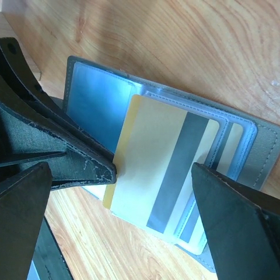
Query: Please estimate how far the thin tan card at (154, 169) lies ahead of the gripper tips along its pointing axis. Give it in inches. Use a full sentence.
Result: The axial distance from the jaws to the thin tan card at (154, 169) is 0.2 in.
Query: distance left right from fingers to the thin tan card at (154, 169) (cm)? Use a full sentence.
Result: The sideways correction needed to align the end effector with the thin tan card at (154, 169) is 2.5 cm to the right.
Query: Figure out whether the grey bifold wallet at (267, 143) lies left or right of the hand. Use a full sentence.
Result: In this image, the grey bifold wallet at (267, 143) sits on the gripper's right.
